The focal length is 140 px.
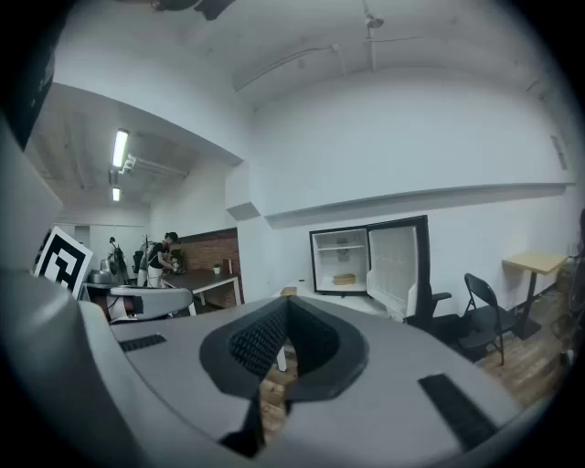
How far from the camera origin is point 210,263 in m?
2.24

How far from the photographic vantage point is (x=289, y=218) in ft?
5.08

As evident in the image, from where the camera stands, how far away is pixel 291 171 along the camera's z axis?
136.6cm

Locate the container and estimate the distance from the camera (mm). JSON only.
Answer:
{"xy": [345, 281], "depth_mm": 979}

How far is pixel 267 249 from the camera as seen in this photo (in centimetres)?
151.9

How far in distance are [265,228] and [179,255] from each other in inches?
100.48

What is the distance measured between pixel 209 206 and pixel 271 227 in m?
1.23

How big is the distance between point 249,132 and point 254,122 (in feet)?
0.82

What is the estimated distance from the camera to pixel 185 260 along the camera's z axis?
8.913 feet

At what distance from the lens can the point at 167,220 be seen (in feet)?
9.50

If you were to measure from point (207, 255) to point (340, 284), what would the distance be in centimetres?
229.8

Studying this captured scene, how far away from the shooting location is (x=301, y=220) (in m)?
1.48

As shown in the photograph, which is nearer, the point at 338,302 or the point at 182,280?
the point at 338,302

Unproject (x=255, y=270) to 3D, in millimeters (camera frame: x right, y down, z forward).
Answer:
(-419, 451, 1531)

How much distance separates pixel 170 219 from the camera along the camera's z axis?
281.5cm

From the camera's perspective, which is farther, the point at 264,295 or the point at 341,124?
the point at 264,295

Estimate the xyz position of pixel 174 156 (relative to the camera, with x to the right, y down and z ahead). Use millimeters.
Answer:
(-2948, -1865, 2582)

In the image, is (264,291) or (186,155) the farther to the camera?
(186,155)
